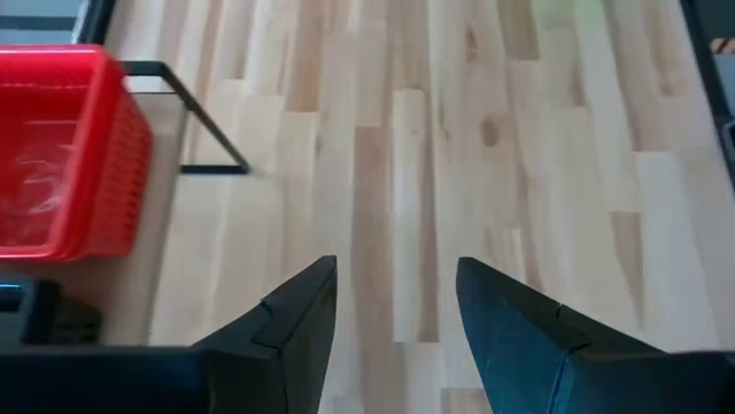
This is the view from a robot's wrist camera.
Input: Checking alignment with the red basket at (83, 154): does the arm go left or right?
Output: Left.
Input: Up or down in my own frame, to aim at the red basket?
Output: Up.
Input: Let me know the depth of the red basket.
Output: Approx. 181 millimeters.
